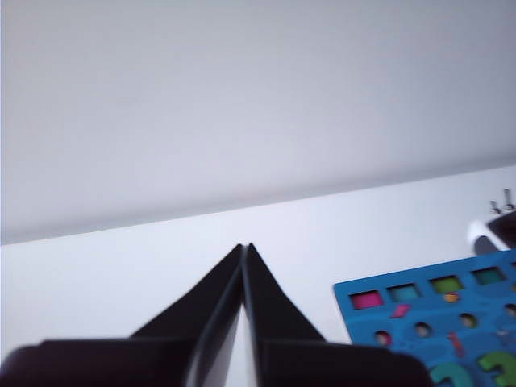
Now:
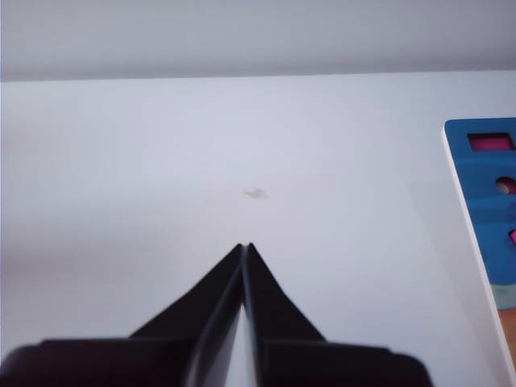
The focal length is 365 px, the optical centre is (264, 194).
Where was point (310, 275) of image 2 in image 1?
out of view
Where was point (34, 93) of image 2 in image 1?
out of view
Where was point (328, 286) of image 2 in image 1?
out of view
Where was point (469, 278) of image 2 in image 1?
out of view
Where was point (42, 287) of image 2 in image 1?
out of view
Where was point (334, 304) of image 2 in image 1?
out of view
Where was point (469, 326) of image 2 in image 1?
out of view
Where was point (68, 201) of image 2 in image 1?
out of view
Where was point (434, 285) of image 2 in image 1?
out of view
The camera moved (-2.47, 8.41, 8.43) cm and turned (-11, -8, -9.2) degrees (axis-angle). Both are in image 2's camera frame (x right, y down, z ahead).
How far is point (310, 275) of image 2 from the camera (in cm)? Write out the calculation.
Same point in image 1: out of view, so can't triangulate
Estimated depth: about 28.5 cm
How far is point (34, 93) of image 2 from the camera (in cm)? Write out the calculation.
Same point in image 1: out of view, so can't triangulate
Estimated depth: about 50.2 cm
